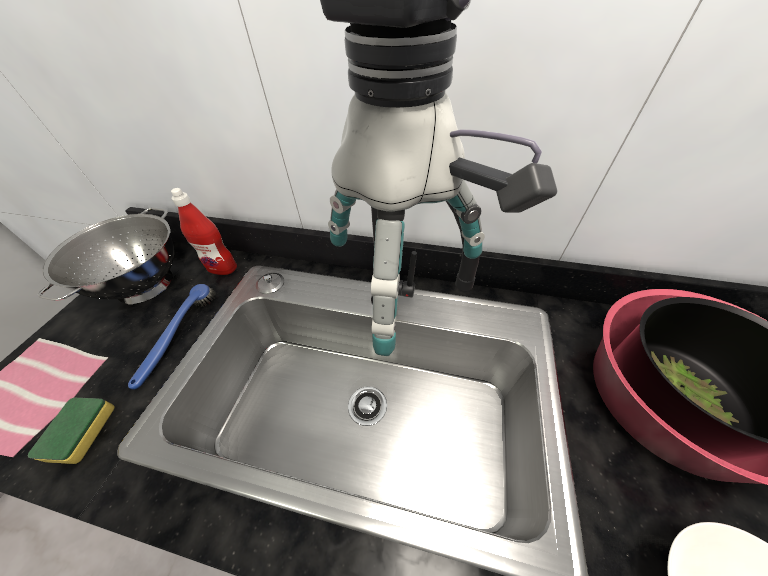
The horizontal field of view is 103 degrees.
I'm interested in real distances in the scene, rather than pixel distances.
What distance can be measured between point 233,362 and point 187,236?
303mm

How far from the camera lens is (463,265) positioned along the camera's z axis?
0.407 m

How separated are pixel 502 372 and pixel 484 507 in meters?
0.262

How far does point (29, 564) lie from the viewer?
101.7 cm

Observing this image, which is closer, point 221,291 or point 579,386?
point 579,386

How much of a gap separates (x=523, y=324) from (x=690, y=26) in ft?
1.577

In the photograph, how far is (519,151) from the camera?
1.636 ft

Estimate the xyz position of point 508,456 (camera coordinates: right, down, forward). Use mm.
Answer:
(252, 342, 615)

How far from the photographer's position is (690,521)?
0.418 m

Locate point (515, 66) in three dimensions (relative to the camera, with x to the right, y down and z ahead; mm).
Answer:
(182, -306, 420)

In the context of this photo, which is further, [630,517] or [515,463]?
[515,463]

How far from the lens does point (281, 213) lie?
71.8 centimetres

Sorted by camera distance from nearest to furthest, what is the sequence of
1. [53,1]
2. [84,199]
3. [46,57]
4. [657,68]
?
[657,68], [53,1], [46,57], [84,199]

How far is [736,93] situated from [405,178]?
521 mm

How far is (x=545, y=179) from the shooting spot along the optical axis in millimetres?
156

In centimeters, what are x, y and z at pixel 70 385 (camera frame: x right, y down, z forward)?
(-59.9, 18.6, 57.9)

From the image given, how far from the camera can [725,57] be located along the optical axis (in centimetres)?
36.8

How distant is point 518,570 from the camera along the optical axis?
15.27 inches

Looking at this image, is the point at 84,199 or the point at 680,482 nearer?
the point at 680,482

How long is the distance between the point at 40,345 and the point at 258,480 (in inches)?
23.20

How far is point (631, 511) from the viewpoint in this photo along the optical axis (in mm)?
427

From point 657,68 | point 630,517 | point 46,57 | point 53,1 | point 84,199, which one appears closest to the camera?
point 657,68

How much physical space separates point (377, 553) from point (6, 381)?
2.518 ft
